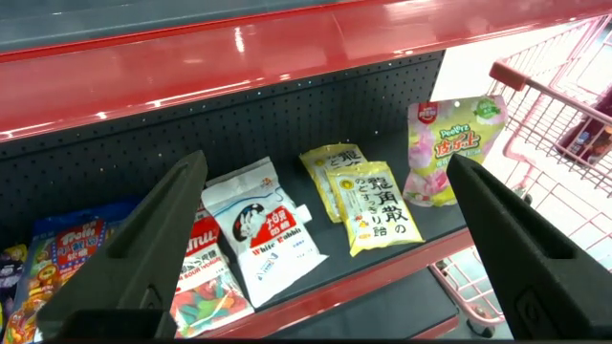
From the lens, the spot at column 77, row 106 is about 6.5 inches away.
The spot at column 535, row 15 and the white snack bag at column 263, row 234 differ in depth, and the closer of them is the spot at column 535, row 15.
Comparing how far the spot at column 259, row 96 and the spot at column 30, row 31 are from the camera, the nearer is the spot at column 30, row 31.
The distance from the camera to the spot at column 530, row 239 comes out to 3.4 inches.
